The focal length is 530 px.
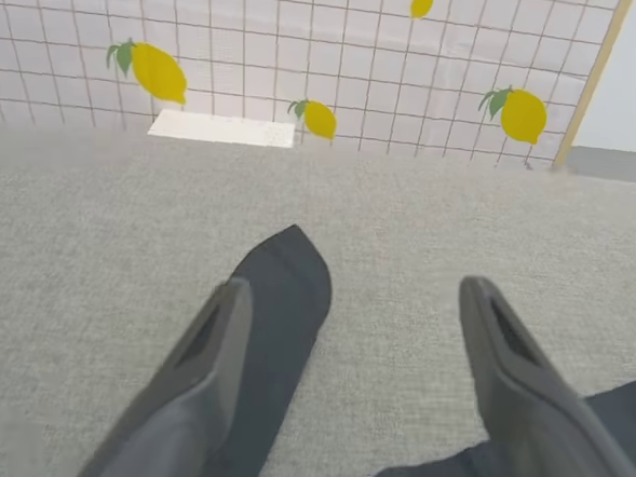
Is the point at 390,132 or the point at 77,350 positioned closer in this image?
the point at 77,350

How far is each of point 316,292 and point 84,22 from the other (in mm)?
693

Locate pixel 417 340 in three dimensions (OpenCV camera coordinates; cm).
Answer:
(4.3, 4.4, 23.0)

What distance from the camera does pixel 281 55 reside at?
78.3cm

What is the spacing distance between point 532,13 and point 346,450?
72.8cm

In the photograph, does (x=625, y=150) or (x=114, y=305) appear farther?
(x=625, y=150)

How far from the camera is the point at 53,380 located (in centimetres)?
20.1

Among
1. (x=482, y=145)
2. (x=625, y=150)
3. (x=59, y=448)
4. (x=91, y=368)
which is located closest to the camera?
(x=59, y=448)

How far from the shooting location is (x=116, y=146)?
353 mm

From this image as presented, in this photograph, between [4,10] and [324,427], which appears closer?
[324,427]

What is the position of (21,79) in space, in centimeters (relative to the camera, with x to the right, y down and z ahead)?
(-44.8, -24.1, 81.6)

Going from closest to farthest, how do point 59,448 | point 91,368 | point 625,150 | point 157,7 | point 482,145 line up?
1. point 59,448
2. point 91,368
3. point 157,7
4. point 482,145
5. point 625,150

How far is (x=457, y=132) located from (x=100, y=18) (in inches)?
21.58

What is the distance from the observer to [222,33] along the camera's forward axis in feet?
2.514

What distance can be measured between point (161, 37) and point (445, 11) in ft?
1.313

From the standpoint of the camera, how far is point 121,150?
34.8cm

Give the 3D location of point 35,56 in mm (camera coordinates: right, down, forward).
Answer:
(-415, -267, 794)

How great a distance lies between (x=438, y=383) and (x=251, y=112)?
691mm

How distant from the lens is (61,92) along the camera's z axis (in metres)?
0.827

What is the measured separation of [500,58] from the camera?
2.535 ft

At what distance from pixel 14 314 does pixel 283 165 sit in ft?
0.582

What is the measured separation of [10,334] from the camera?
0.218 m

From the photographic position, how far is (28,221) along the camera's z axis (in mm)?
278
